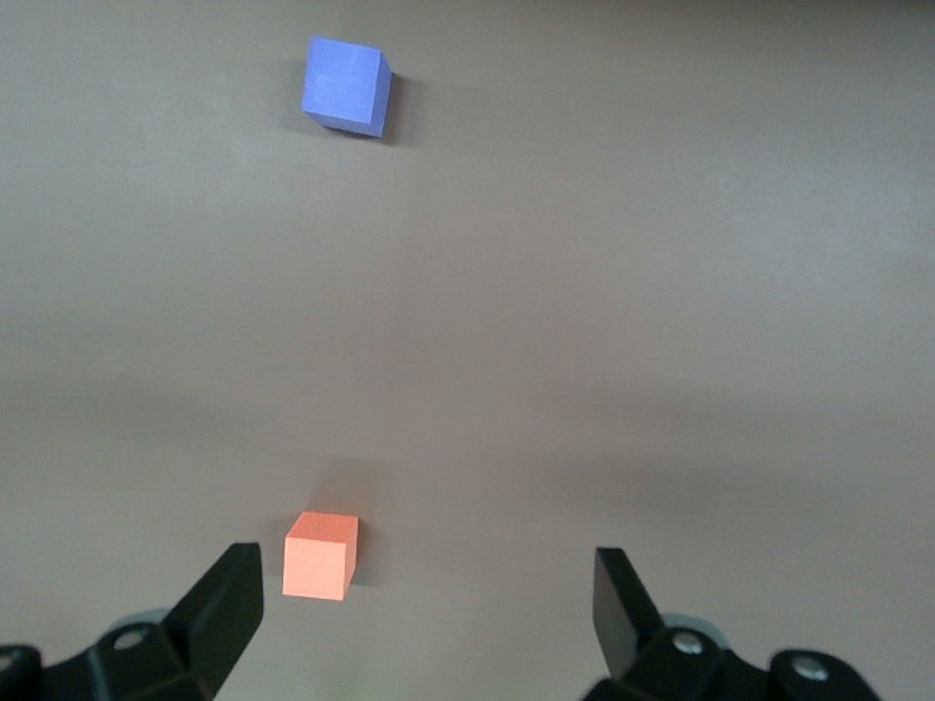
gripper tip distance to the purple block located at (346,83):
17 inches
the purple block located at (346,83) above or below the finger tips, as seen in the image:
Above
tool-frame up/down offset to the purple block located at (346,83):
Up by 10 inches
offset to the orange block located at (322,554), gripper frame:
Left by 5 inches, down by 7 inches and forward by 15 inches
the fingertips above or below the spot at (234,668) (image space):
Above
